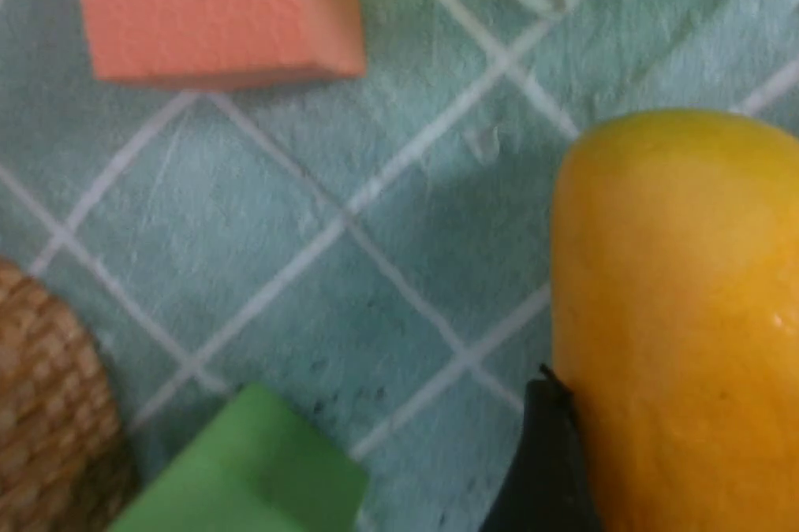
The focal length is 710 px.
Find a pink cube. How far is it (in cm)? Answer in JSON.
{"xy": [220, 24], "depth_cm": 10.9}
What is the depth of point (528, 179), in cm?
14.4
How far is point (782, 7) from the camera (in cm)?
13.5
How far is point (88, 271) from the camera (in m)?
0.16
